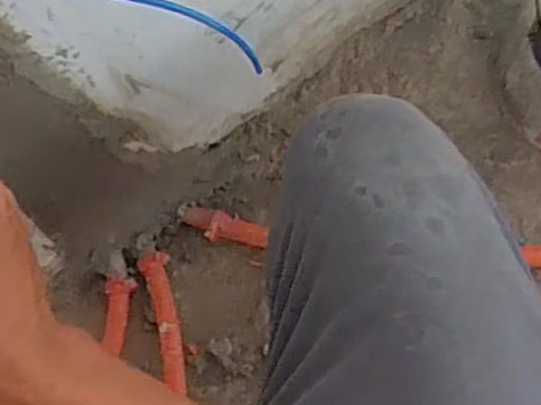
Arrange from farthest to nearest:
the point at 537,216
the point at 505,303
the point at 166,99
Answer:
the point at 537,216 → the point at 166,99 → the point at 505,303

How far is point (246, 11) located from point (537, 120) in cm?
29.2

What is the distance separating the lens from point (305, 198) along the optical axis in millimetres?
442

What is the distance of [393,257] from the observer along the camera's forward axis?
0.392 metres

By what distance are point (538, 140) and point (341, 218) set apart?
0.339 metres

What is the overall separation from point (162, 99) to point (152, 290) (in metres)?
0.227

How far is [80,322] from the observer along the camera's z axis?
0.708 m

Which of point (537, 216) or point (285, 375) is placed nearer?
point (285, 375)

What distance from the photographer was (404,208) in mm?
407

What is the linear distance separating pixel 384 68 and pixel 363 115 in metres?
0.268

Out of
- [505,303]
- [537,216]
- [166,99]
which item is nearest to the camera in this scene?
[505,303]

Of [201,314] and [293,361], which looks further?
[201,314]

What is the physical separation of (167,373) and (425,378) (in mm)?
370

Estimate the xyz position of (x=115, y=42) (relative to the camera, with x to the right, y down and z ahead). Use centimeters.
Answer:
(-9.2, -9.6, 43.5)

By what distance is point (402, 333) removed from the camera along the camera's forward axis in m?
0.370

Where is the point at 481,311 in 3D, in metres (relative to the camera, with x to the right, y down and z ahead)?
(0.122, 0.063, 0.384)

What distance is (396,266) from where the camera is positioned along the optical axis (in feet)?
1.275

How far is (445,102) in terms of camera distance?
0.698m

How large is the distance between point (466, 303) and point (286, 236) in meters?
0.126

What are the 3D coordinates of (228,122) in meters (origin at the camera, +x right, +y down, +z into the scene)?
(-0.037, -0.073, 0.652)

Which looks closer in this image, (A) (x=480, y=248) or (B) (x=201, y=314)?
(A) (x=480, y=248)

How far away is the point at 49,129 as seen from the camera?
46.7 cm

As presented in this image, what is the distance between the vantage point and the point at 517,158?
681 millimetres
